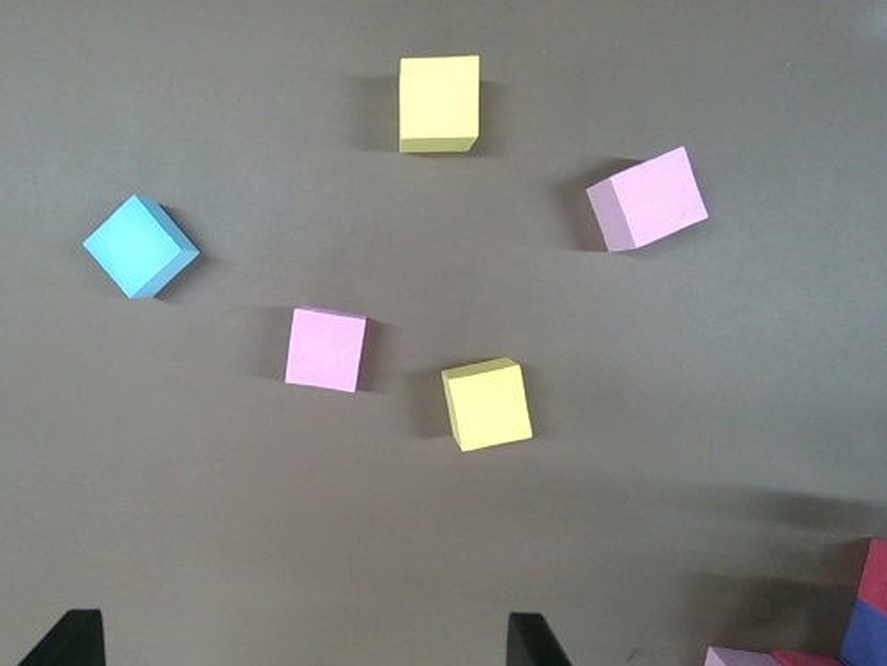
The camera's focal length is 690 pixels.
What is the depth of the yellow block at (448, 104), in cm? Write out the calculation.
Real size ≈ 6.0 cm
Edge pixels: (400, 104), (477, 104)
Size in the image = 477 - 400 = 77 px
Depth = focal length · real size / size in the image = 690 · 6.0 / 77 = 53.8 cm
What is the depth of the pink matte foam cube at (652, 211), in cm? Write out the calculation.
Real size ≈ 6.1 cm
Edge pixels: (633, 166), (663, 238)
Size in the image = √((663 - 633)² + (238 - 166)²) = 78 px
Depth = focal length · real size / size in the image = 690 · 6.1 / 78 = 54.0 cm
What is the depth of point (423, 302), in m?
0.619
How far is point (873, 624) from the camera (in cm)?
62.4
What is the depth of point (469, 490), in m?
0.645
